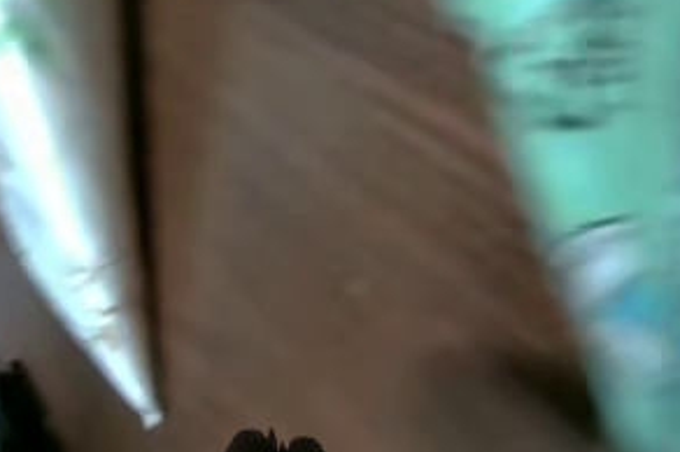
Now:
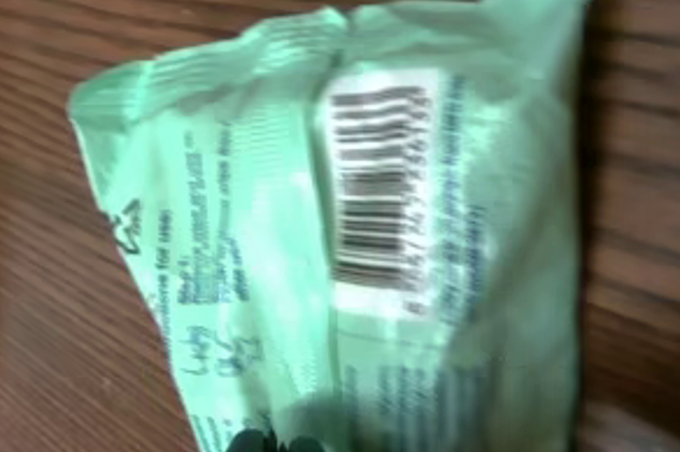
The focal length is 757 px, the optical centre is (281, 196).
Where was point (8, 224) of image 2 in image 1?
[226, 33]
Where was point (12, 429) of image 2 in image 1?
[213, 303]
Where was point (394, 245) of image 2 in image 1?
out of view
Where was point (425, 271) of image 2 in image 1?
out of view
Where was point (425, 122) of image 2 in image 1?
out of view
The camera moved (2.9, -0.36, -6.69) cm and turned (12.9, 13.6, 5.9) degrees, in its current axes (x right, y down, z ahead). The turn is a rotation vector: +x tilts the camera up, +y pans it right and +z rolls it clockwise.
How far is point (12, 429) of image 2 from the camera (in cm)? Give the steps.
In image 1: (213, 303)
Lens distortion: small
With the camera's turn undone = (213, 303) rotated by (-12.9, -13.6, -5.9) degrees = (36, 514)
Disparity in y = 514 - 429 = 85 px
Pixels from centre = 514 - 196 = 318 px
Depth = (focal length * move down - pixels from centre * move ahead) / disparity = (757 * (-0.36) - 318 * (-6.69)) / 85 = (-272.52 - (-2127.42)) / 85 = 1854.9 / 85 = 21.8 cm
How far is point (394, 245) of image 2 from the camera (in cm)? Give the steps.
In image 1: out of view, so can't triangulate
Depth by eye: about 9.4 cm
